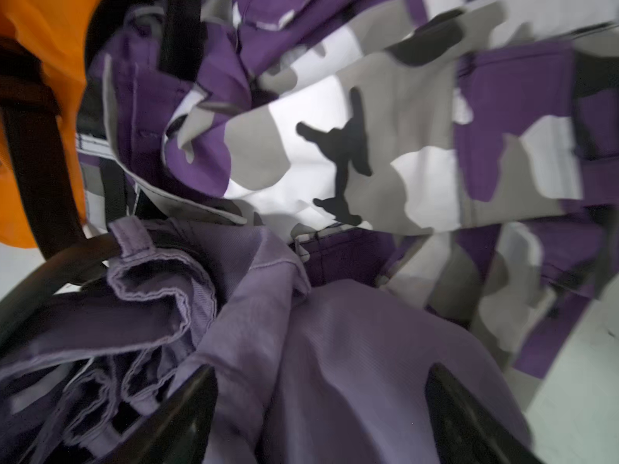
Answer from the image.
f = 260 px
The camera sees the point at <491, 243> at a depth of 173 millimeters.
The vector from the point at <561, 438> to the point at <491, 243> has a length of 168 millimeters.
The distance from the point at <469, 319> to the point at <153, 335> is 196 millimeters.
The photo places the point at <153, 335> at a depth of 138 millimeters.
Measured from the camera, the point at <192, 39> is 175 millimeters away.
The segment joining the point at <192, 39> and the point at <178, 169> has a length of 85 millimeters.
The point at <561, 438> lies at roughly 200 millimeters from the camera.
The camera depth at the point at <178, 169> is 161 millimeters.
